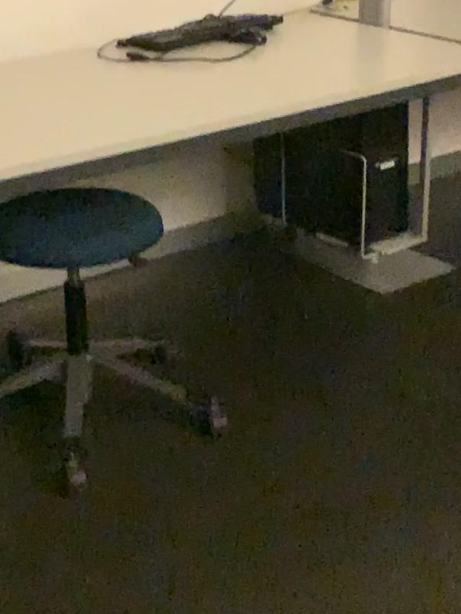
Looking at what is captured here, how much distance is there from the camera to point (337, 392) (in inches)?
118

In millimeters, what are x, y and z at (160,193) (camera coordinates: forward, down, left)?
(3812, -357, 221)

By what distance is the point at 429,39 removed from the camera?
3342 mm

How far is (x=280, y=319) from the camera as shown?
3.37m

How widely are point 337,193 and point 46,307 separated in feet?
3.14

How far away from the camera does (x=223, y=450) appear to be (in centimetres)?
277

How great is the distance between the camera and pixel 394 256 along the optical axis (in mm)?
3585

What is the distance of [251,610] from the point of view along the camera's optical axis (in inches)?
88.7

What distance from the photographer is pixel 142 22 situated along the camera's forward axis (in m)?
3.54

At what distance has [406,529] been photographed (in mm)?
2485

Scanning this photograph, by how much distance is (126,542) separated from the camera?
8.04ft

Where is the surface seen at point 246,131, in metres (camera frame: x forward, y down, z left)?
(2.71, -0.39, -0.03)

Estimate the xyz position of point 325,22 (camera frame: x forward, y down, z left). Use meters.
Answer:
(3.49, -0.82, -0.27)
